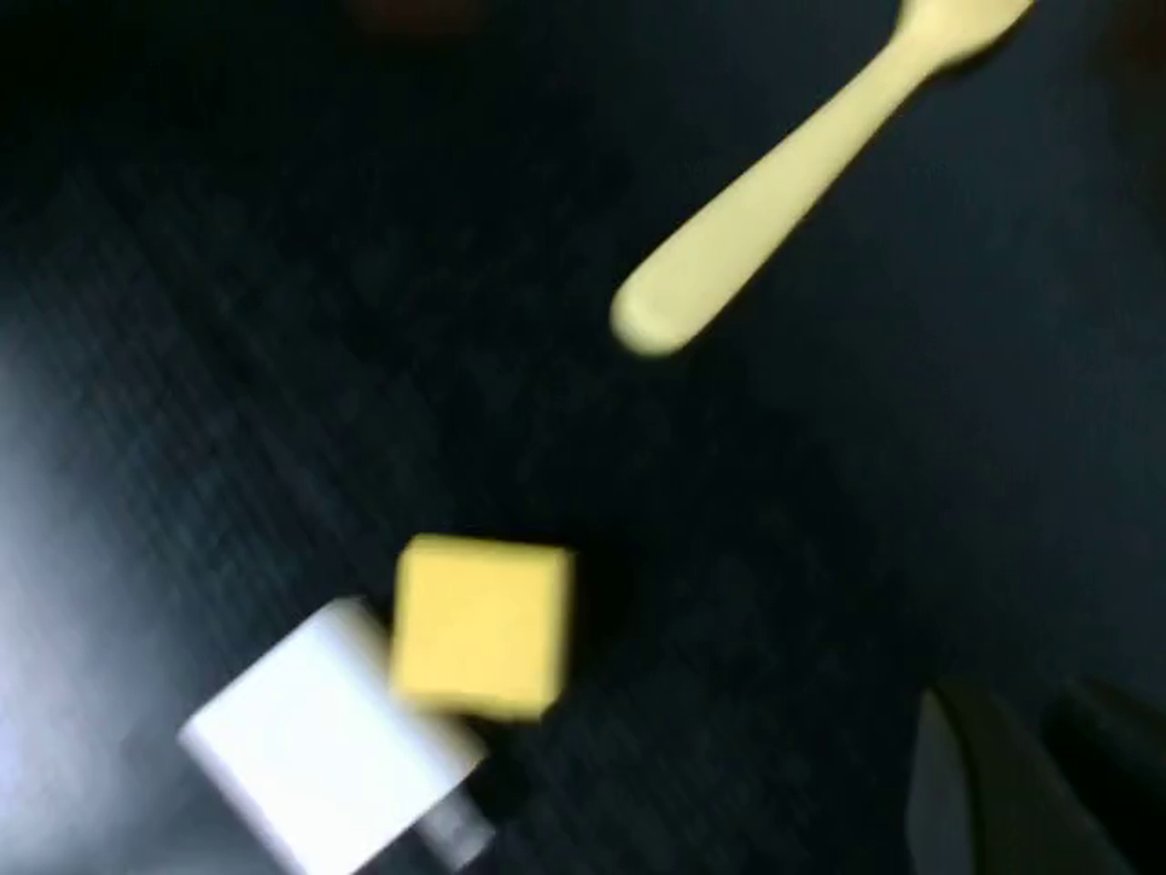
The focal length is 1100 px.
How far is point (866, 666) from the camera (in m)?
0.291
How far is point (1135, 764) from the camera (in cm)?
9.8
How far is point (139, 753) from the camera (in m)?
0.297
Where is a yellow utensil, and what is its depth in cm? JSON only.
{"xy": [702, 265], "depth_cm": 30.0}
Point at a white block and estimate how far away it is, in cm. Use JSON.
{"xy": [330, 766], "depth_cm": 26.4}
